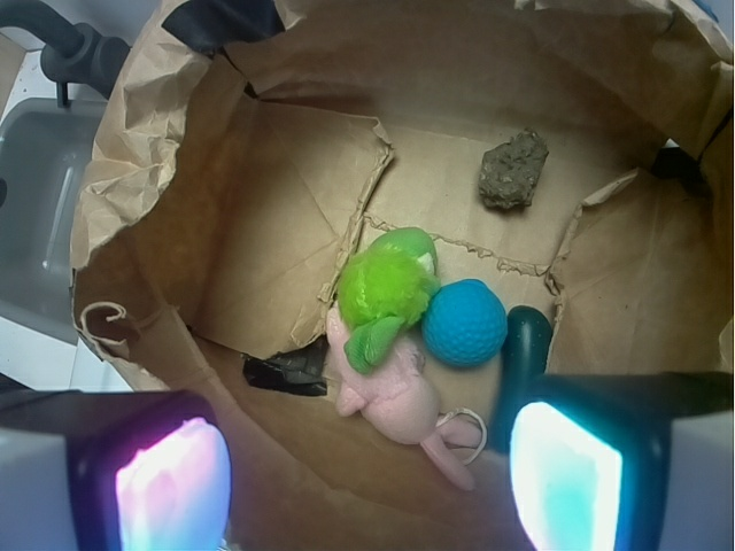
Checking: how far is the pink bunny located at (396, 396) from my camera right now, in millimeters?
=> I'd say 175 millimeters.
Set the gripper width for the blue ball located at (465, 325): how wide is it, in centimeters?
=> The blue ball located at (465, 325): about 4.0 centimeters.
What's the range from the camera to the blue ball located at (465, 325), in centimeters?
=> It's roughly 17.0 centimeters from the lens.
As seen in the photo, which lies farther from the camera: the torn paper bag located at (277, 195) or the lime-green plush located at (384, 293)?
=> The torn paper bag, I'd say.
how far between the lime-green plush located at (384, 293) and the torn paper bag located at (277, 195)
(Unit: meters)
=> Roughly 0.108 meters.
